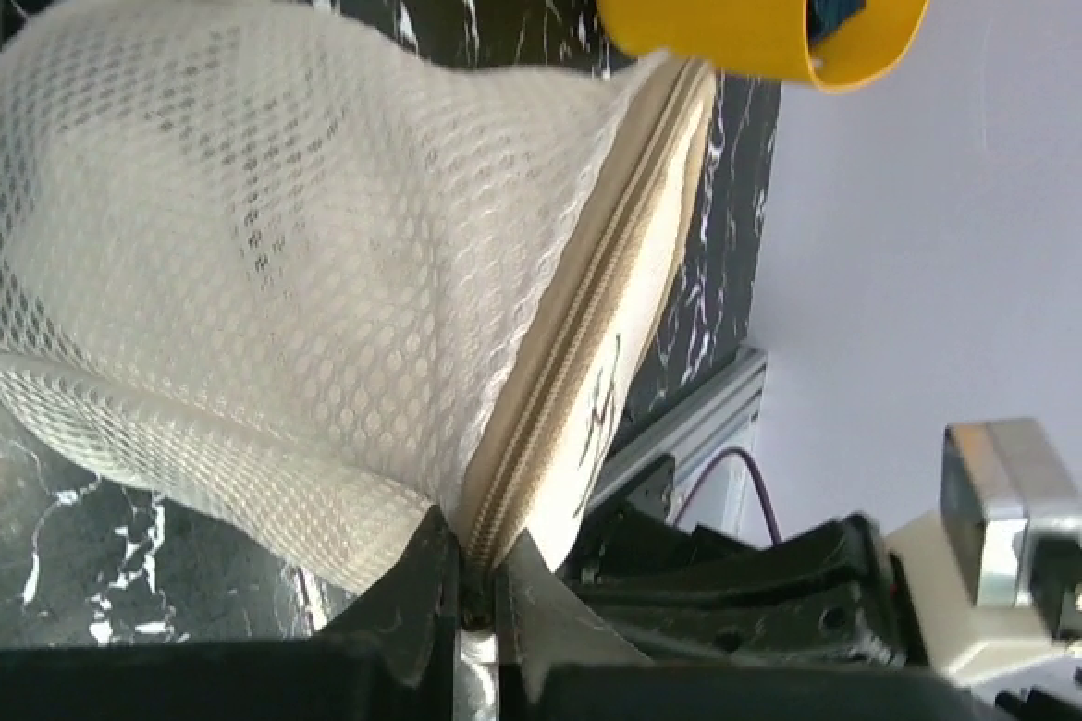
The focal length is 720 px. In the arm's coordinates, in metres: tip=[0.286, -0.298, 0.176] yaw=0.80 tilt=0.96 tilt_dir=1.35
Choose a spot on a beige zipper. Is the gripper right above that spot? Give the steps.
Beige zipper: pixel (541, 389)
Where the gripper would land: (118, 354)
Gap right in the image ≈ -0.013 m (as if seen from straight overhead; perspective puts the point's pixel right of the landing spot)
Gap up in the image ≈ 0.039 m (as if seen from straight overhead; perspective puts the point's pixel below the landing spot)
Image right, in the arm's axes = (cos(yaw), sin(yaw)) = (cos(0.80), sin(0.80)) = (0.697, 0.717)
Image up, in the arm's axes = (-sin(yaw), cos(yaw)) = (-0.717, 0.697)
Move = gap right × image right + gap up × image up = -0.013 × (0.697, 0.717) + 0.039 × (-0.717, 0.697) = (-0.037, 0.018) m
Target = tip + move = (0.286, -0.298) + (-0.037, 0.018) = (0.249, -0.280) m
Length of the move = √((-0.037)² + 0.018²) = 0.041 m
Lined up (within 0.02 m)? 0.041 ≥ 0.02, so no
